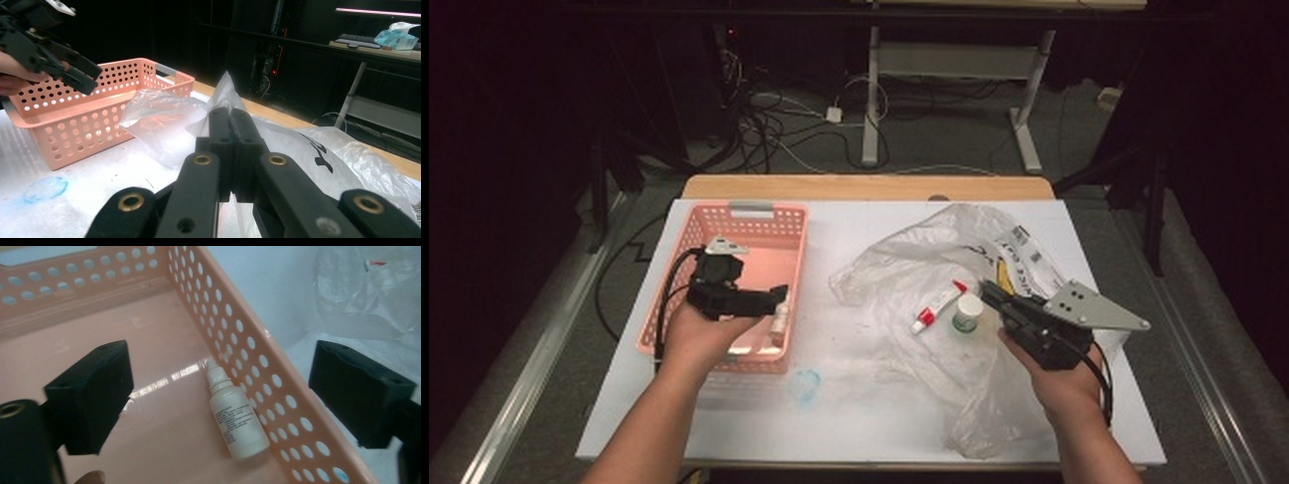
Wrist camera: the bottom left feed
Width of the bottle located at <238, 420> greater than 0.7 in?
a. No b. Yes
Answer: b
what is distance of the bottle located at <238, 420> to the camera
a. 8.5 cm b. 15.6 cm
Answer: b
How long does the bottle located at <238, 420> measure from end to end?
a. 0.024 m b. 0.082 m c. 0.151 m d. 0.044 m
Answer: b
